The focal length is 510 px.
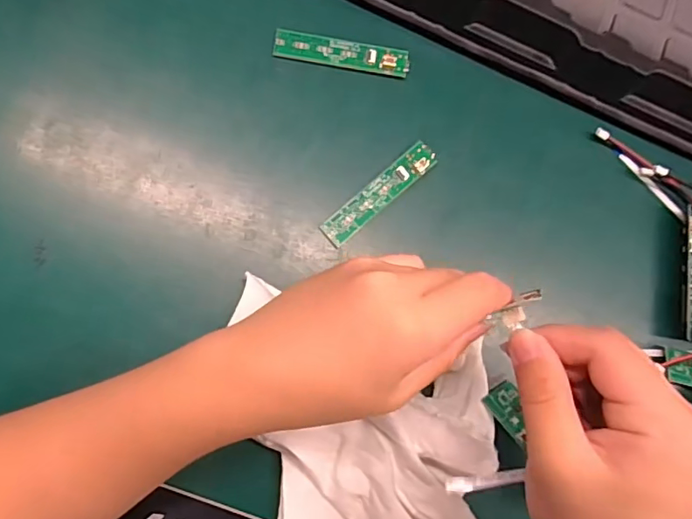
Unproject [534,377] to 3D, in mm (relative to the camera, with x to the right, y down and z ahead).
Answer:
(73, 46, 205)

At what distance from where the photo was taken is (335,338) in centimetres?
18.7

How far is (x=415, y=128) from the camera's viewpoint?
0.318m

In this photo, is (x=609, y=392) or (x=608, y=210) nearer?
(x=609, y=392)

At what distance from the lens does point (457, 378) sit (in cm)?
29.3

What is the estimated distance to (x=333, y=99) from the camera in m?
0.311

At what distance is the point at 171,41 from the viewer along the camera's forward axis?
0.296 meters

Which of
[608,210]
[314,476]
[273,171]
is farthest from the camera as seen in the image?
[608,210]

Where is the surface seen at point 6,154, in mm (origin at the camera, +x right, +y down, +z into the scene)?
(-194, -60, 273)

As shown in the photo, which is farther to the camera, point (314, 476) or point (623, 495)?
point (314, 476)

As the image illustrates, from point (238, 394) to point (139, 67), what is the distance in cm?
20.9

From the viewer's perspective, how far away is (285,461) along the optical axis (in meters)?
0.273

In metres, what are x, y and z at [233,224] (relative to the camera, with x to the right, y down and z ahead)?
(-0.066, -0.020, 0.291)

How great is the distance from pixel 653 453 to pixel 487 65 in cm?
24.4

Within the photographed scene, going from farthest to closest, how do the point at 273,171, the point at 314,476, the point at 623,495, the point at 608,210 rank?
1. the point at 608,210
2. the point at 273,171
3. the point at 314,476
4. the point at 623,495

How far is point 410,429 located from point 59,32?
30.0cm

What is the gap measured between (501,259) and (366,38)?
16.1 cm

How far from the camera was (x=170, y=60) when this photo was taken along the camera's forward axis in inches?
11.63

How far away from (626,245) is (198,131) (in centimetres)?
27.8

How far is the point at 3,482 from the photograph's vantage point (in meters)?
0.200

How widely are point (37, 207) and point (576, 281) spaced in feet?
1.073

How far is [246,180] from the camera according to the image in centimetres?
29.6
